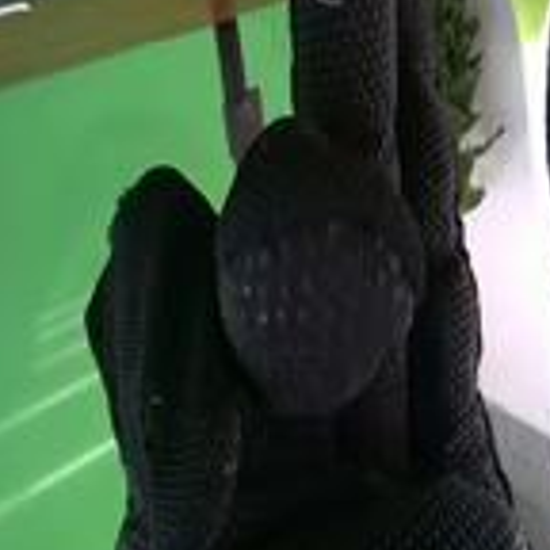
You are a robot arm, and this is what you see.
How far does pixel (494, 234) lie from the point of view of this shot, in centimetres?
around 273.8 centimetres
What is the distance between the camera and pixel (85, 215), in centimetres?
around 114.4 centimetres
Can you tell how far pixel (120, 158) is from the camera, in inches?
around 45.5 inches
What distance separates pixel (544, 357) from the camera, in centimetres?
around 260.4 centimetres
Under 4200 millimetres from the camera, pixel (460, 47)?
yes
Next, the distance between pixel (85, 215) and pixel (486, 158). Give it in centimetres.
around 243.2 centimetres
